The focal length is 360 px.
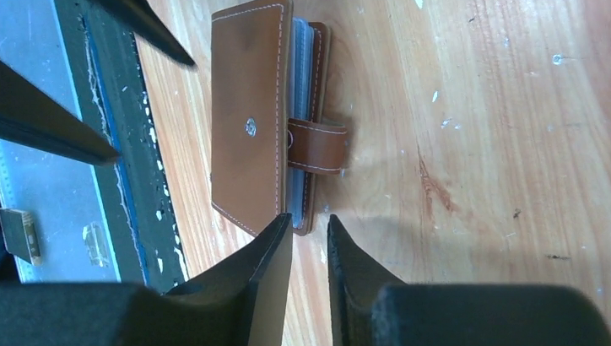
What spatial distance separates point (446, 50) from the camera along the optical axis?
0.131 metres

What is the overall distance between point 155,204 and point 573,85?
27.9cm

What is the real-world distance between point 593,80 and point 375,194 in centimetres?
8.7

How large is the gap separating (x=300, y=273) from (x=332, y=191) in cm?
5.4

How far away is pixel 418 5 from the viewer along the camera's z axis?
0.442ft

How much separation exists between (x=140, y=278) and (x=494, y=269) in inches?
11.71

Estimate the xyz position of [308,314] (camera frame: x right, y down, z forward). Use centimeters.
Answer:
(0.2, 7.8, 20.1)

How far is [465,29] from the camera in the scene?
12.5cm

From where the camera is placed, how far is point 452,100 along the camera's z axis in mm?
132

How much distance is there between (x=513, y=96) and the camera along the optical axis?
0.389 ft

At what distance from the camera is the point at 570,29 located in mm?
106

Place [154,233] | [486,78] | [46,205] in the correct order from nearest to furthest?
1. [486,78]
2. [154,233]
3. [46,205]

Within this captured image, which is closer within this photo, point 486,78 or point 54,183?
point 486,78

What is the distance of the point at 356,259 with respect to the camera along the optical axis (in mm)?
94

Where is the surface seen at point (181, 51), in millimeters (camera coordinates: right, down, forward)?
(-46, -45, 137)

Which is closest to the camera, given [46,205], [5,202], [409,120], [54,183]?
[409,120]

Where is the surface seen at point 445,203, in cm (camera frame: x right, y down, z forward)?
(5.5, 1.2, 14.0)

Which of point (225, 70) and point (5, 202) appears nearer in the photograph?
point (225, 70)

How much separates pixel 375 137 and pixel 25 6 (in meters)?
0.445

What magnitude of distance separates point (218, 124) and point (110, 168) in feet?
0.617

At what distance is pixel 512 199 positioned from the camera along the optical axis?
4.87 inches

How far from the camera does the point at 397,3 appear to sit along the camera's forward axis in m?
0.140

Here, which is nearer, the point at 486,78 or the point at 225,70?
the point at 486,78
